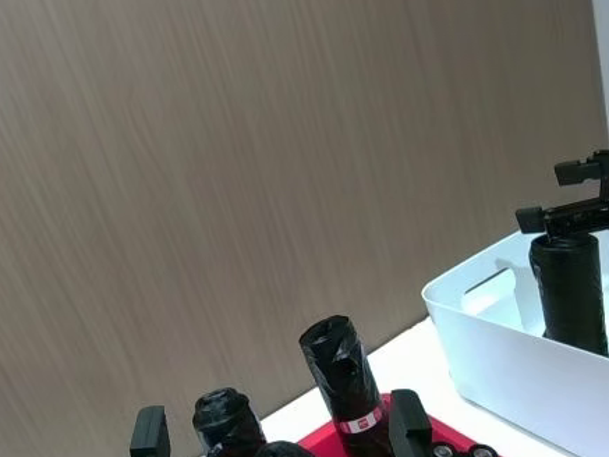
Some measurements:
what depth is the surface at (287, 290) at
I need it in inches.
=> 24.0 in
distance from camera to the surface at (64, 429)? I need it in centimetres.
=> 49.7 cm
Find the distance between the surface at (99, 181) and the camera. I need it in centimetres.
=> 49.3 cm
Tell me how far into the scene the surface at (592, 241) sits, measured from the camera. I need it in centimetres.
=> 41.9 cm
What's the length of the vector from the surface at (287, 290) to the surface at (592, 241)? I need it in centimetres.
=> 30.5 cm
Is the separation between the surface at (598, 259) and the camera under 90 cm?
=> yep
